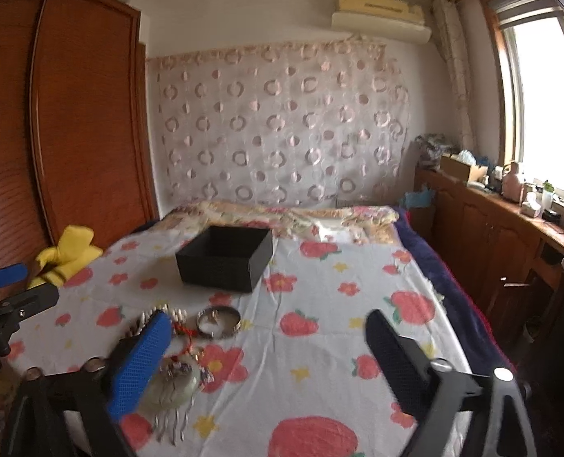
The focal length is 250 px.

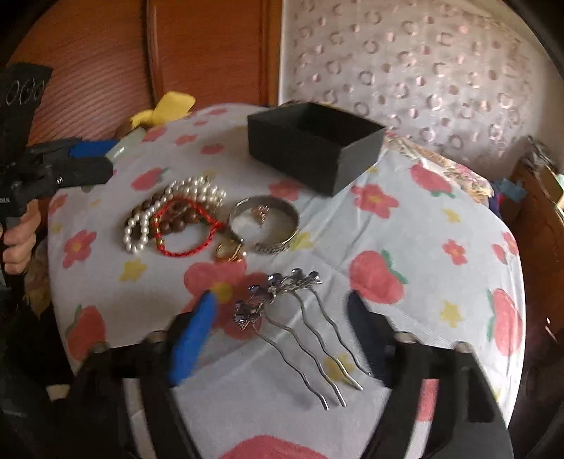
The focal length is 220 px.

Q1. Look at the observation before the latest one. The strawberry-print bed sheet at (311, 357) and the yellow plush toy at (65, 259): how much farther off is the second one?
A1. 328 millimeters.

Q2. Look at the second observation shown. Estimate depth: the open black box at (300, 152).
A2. 201 millimeters.

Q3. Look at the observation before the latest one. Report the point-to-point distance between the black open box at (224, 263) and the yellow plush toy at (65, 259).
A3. 654 millimeters.

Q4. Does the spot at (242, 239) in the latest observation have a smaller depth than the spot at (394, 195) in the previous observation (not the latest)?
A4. Yes.

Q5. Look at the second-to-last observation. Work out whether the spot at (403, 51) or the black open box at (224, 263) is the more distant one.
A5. The spot at (403, 51).

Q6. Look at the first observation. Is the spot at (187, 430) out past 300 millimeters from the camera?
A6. No.

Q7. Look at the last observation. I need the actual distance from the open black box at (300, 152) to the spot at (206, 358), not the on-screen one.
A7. 192 millimeters.

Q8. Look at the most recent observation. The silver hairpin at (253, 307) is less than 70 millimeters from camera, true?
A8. No.

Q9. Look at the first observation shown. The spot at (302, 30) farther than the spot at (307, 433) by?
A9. 1532 millimeters.

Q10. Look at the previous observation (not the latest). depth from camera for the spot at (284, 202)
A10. 2303 millimeters.

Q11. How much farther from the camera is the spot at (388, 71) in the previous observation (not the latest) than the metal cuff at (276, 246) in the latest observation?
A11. 1591 millimeters.

